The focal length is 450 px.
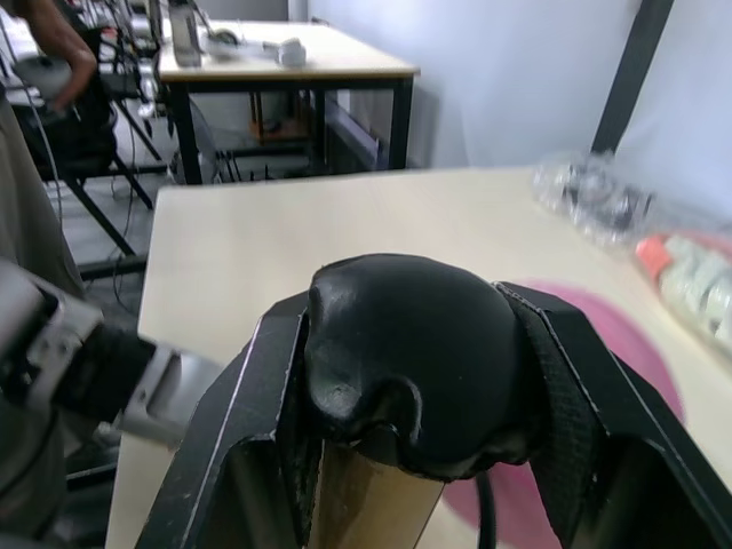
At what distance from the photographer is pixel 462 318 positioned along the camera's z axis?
0.231 feet

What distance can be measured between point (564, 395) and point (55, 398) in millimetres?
308

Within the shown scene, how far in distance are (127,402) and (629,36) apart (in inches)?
41.31

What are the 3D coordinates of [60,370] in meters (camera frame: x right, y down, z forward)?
(-0.184, 0.058, 0.269)

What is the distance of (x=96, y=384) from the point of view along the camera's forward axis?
10.93 inches

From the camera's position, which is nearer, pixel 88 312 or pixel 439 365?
pixel 439 365

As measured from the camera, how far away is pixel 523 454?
0.221 feet

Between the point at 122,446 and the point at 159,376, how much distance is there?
0.12 meters

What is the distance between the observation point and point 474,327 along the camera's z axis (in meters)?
0.07

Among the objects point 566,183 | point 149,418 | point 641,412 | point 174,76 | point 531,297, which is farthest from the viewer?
point 174,76

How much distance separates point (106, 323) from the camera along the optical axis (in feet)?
0.96

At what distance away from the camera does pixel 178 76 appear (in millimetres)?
1307

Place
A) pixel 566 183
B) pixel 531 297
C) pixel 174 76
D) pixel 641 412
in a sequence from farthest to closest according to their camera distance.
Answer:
pixel 174 76 → pixel 566 183 → pixel 531 297 → pixel 641 412

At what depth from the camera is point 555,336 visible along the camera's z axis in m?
0.07

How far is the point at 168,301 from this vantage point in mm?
520

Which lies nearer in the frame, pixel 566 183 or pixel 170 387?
pixel 170 387

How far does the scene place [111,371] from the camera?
0.28 m

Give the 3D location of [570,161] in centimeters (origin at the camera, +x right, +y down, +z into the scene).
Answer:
(36.1, -19.5, 77.3)

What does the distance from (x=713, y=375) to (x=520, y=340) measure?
1.718ft

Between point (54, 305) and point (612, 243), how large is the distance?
675 millimetres

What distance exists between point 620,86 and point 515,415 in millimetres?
1050

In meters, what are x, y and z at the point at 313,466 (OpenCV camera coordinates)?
(-0.008, 0.030, 0.069)

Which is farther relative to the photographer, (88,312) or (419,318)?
(88,312)
